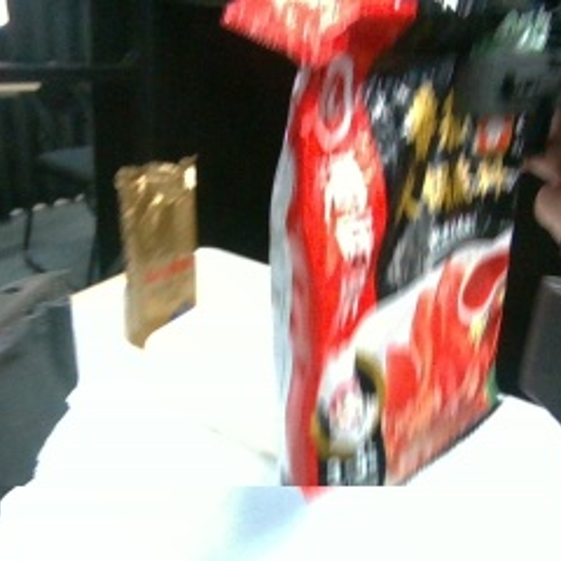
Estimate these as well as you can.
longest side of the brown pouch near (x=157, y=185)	14.2 centimetres
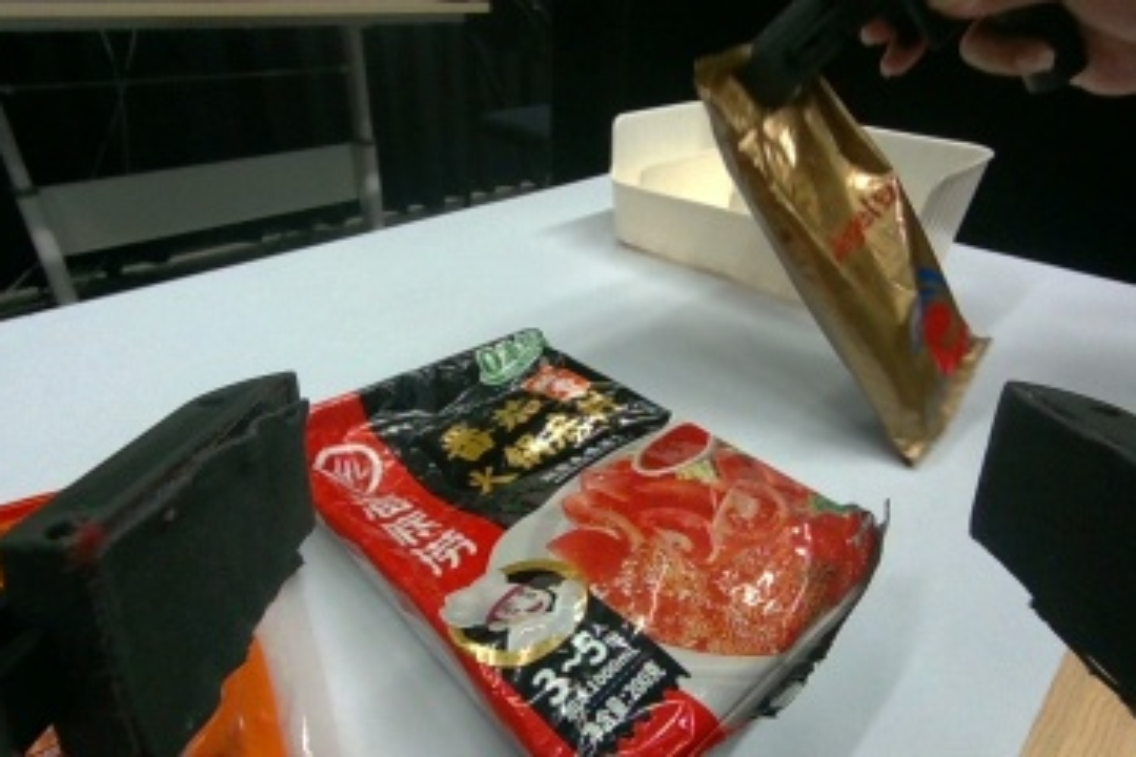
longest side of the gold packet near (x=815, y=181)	18.7 centimetres
